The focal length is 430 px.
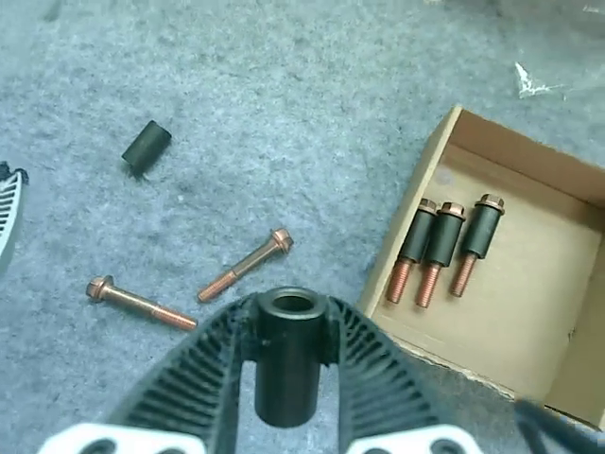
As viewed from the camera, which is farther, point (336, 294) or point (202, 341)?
point (336, 294)

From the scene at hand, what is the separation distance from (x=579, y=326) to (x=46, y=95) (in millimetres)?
413

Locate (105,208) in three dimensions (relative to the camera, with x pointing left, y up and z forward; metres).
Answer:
(0.147, 0.014, 0.302)

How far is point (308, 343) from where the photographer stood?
109mm

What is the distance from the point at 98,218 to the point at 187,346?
239 millimetres

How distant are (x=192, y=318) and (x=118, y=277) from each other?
0.06 meters

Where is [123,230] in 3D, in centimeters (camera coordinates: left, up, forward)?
(13.3, -0.2, 30.0)

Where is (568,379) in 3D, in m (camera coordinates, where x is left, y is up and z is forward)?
(-0.166, -0.099, 0.278)

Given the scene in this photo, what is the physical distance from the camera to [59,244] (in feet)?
0.97

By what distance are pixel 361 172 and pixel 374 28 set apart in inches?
4.59

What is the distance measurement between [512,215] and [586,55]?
0.470ft

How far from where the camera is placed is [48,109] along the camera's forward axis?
312 millimetres

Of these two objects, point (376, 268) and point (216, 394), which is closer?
point (216, 394)

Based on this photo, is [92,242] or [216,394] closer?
[216,394]

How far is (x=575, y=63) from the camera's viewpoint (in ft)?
1.08

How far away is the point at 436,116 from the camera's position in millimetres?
323

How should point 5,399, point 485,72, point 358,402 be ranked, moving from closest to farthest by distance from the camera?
1. point 358,402
2. point 5,399
3. point 485,72

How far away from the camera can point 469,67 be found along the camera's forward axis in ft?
1.08

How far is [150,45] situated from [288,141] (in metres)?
0.13

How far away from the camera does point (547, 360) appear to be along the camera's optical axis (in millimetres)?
292

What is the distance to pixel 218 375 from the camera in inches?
3.60

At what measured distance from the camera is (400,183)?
313 millimetres

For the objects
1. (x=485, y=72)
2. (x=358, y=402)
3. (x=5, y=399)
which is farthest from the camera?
(x=485, y=72)
